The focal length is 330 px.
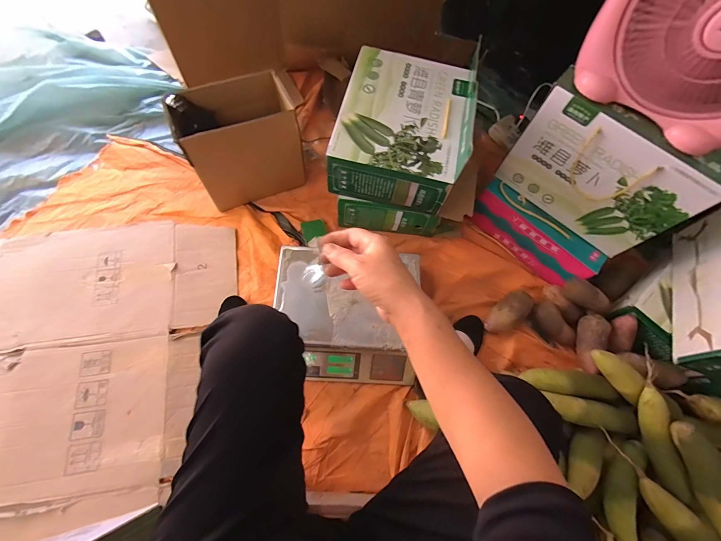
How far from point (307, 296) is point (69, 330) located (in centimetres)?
58.4

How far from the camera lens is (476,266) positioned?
0.88 metres

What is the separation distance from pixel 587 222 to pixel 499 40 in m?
0.70

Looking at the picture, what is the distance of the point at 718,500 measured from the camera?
611 mm

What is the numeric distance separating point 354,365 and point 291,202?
48.4 cm

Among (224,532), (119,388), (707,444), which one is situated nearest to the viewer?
(224,532)

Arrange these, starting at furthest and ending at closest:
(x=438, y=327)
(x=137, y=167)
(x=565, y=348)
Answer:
(x=137, y=167), (x=565, y=348), (x=438, y=327)

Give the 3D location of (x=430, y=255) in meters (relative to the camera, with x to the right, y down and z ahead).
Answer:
(0.195, -0.041, 0.908)

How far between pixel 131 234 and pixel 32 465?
0.54 m

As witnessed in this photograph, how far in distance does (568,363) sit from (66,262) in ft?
4.29

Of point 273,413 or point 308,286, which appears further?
point 308,286

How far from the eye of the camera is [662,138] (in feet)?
1.96

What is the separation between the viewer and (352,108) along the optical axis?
0.73 m

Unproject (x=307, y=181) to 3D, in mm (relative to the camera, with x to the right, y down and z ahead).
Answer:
(-155, -262, 964)

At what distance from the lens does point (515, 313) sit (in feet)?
2.67

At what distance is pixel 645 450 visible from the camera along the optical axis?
67.7cm

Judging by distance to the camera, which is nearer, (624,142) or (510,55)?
(624,142)

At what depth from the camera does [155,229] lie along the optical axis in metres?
0.88

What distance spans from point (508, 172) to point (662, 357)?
57.6 centimetres

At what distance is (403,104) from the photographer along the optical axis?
2.455 ft

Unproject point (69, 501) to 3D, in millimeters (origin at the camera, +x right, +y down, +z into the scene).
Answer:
(-586, 465, 658)

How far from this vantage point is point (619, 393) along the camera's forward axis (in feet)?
2.34

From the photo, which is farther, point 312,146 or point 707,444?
point 312,146
